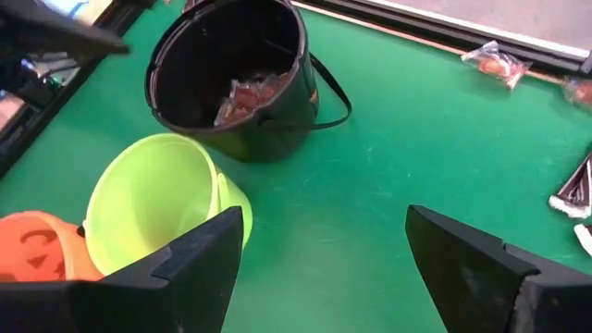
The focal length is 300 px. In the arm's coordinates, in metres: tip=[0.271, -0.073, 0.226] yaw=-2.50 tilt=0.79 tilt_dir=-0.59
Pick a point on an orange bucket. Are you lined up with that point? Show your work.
Orange bucket: pixel (43, 250)
Spot straight below the gripper: (381, 263)
Error right in the picture ≈ -0.381 m
Error up in the picture ≈ 0.014 m
Picture right, in the arm's axes = (cos(yaw), sin(yaw)) = (cos(-2.50), sin(-2.50)) = (-0.801, -0.598)
Picture up, in the arm's axes = (-sin(yaw), cos(yaw)) = (0.598, -0.801)
Move = error right * picture right + error up * picture up = -0.381 * (-0.801, -0.598) + 0.014 * (0.598, -0.801) = (0.314, 0.217) m
Goal = tip + move = (0.271, -0.073) + (0.314, 0.217) = (0.585, 0.144) m
Distance to move = sqrt(0.314^2 + 0.217^2) = 0.382 m
Lined up (within 0.02 m)? 0.382 >= 0.02, so no
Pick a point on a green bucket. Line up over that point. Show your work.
Green bucket: pixel (163, 190)
Spot straight below the gripper: (381, 263)
Error right in the picture ≈ -0.248 m
Error up in the picture ≈ 0.086 m
Picture right, in the arm's axes = (cos(yaw), sin(yaw)) = (cos(-2.50), sin(-2.50)) = (-0.801, -0.598)
Picture up, in the arm's axes = (-sin(yaw), cos(yaw)) = (0.598, -0.801)
Move = error right * picture right + error up * picture up = -0.248 * (-0.801, -0.598) + 0.086 * (0.598, -0.801) = (0.250, 0.079) m
Goal = tip + move = (0.271, -0.073) + (0.250, 0.079) = (0.521, 0.006) m
Distance to move = sqrt(0.250^2 + 0.079^2) = 0.262 m
Lined up before moving (within 0.02 m)? 0.262 >= 0.02, so no
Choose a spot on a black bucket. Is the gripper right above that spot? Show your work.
Black bucket: pixel (235, 40)
Spot straight below the gripper: (381, 263)
Error right in the picture ≈ -0.147 m
Error up in the picture ≈ 0.263 m
Picture right, in the arm's axes = (cos(yaw), sin(yaw)) = (cos(-2.50), sin(-2.50)) = (-0.801, -0.598)
Picture up, in the arm's axes = (-sin(yaw), cos(yaw)) = (0.598, -0.801)
Move = error right * picture right + error up * picture up = -0.147 * (-0.801, -0.598) + 0.263 * (0.598, -0.801) = (0.275, -0.123) m
Goal = tip + move = (0.271, -0.073) + (0.275, -0.123) = (0.546, -0.196) m
Distance to move = sqrt(0.275^2 + (-0.123)^2) = 0.301 m
Lined up (within 0.02 m)? 0.301 >= 0.02, so no
